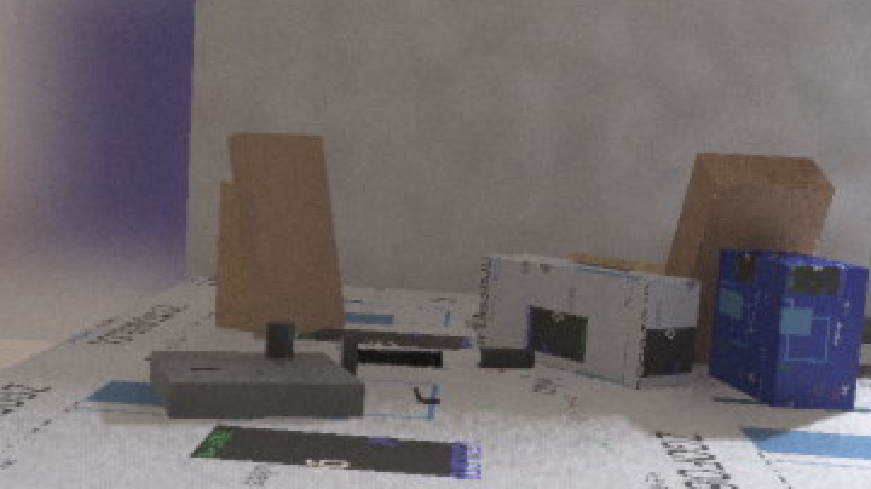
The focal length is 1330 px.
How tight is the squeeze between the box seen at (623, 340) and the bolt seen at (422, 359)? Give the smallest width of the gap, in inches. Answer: About 4 in
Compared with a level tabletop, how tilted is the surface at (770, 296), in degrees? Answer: About 90°
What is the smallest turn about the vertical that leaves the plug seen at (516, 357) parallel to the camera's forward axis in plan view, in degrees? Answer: About 75°
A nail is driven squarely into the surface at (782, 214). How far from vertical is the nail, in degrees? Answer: About 63°
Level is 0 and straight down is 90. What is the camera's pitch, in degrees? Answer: About 5°
